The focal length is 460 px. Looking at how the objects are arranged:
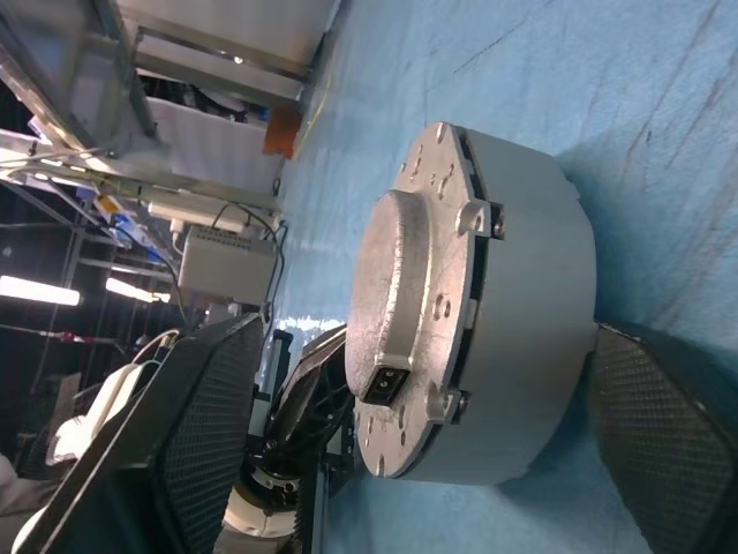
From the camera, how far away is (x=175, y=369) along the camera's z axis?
0.07 metres

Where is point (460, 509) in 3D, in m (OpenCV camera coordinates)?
(0.030, 0.071, 0.138)

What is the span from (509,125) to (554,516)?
0.12 metres

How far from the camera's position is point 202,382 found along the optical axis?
0.226 feet

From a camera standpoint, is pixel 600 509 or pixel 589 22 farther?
pixel 589 22

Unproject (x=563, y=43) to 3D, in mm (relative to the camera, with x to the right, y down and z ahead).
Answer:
(60, -70, 134)

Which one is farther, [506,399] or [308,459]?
[308,459]

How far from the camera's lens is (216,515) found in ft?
0.25

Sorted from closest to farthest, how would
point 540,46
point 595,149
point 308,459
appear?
1. point 595,149
2. point 540,46
3. point 308,459

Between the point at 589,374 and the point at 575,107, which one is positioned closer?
the point at 589,374

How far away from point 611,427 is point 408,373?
0.04m

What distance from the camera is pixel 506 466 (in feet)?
0.32

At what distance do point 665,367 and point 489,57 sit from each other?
5.74 inches

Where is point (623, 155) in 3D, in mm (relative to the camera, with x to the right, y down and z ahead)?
(61, -29, 106)

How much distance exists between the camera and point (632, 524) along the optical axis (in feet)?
0.29

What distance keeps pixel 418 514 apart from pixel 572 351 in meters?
0.10

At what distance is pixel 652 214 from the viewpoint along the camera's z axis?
0.10 metres

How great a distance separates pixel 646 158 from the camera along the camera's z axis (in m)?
0.10

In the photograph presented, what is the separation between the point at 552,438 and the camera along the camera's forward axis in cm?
10.9

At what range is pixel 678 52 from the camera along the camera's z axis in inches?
3.80

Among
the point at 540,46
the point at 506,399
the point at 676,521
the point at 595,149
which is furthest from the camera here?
the point at 540,46

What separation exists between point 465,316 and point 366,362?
31 millimetres

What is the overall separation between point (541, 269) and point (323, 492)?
0.17 metres
